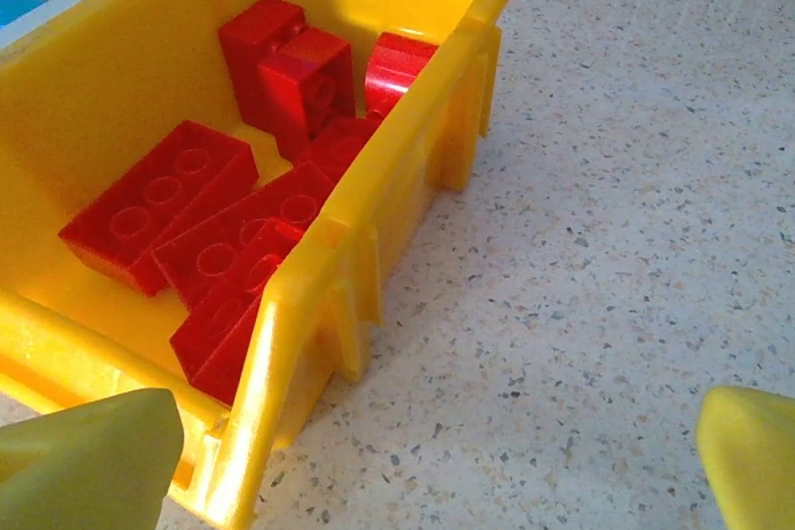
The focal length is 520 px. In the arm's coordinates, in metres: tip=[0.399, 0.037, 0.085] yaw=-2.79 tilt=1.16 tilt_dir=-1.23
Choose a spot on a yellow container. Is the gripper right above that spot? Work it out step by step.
Yellow container: at (99, 83)
Spot straight below the gripper: (427, 505)
Error right in the picture: about -0.110 m
Error up in the picture: about 0.111 m
Picture right, in the arm's axes = (cos(yaw), sin(yaw)) = (cos(-2.79), sin(-2.79)) = (-0.939, -0.344)
Picture up, in the arm's axes = (-sin(yaw), cos(yaw)) = (0.344, -0.939)
Move = error right * picture right + error up * picture up = -0.110 * (-0.939, -0.344) + 0.111 * (0.344, -0.939) = (0.141, -0.066) m
Goal = tip + move = (0.399, 0.037) + (0.141, -0.066) = (0.540, -0.029) m
Length of the move = sqrt(0.141^2 + (-0.066)^2) = 0.156 m
Lined up (within 0.02 m)? 0.156 >= 0.02, so no
